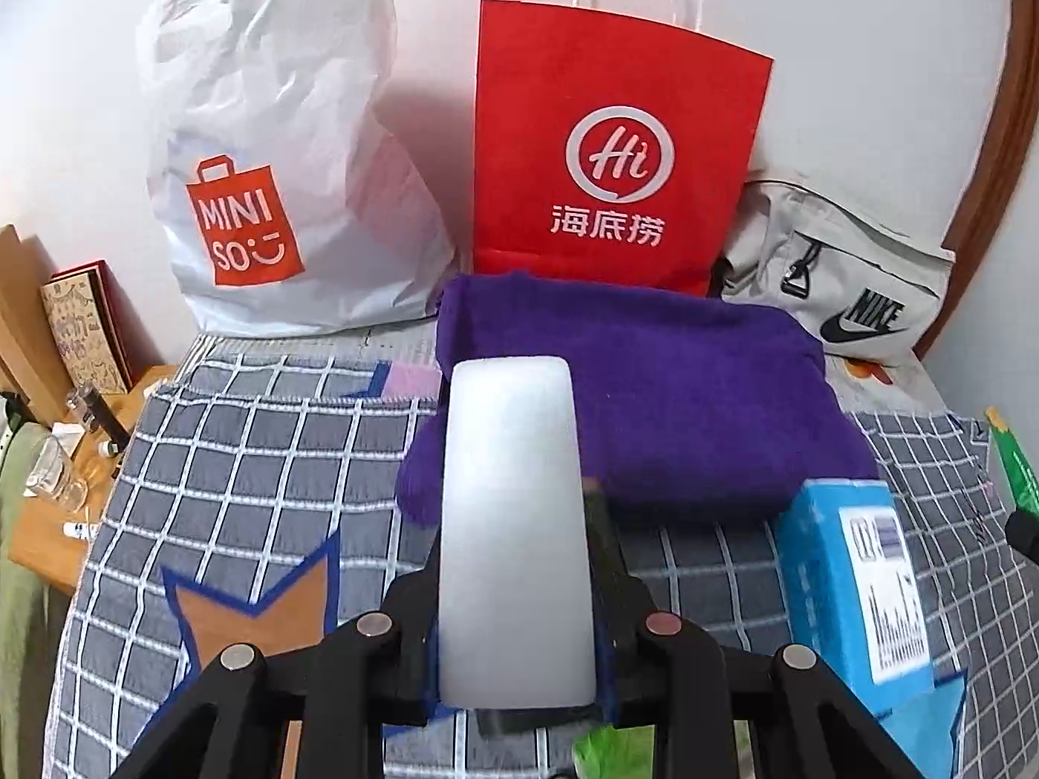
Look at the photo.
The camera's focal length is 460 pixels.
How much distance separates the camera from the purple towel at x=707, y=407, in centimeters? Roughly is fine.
Approx. 35 centimeters.
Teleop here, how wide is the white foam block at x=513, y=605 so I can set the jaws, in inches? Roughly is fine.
Approx. 1 inch.
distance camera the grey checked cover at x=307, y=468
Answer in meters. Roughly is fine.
Approx. 0.29 meters.
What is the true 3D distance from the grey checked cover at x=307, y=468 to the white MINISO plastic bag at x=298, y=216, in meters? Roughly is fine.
Approx. 0.17 meters.
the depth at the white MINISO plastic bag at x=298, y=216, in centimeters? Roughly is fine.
Approx. 25 centimeters.
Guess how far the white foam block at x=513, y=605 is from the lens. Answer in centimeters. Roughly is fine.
Approx. 8 centimeters.
